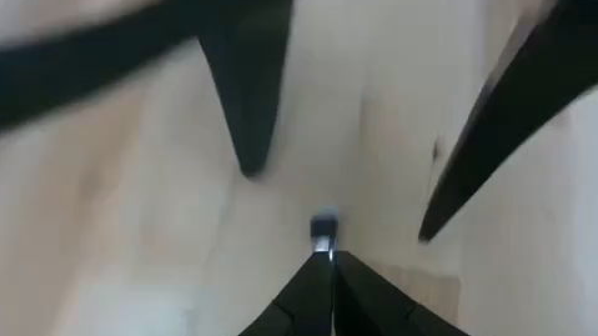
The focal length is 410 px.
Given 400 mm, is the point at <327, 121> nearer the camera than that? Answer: Yes.
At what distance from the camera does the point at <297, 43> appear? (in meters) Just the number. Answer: 0.187
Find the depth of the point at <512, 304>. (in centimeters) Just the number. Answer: 14.0
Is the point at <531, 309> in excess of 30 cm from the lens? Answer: No.
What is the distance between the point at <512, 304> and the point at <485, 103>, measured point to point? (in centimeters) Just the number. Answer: 8.2
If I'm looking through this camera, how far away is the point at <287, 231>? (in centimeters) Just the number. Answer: 14.8
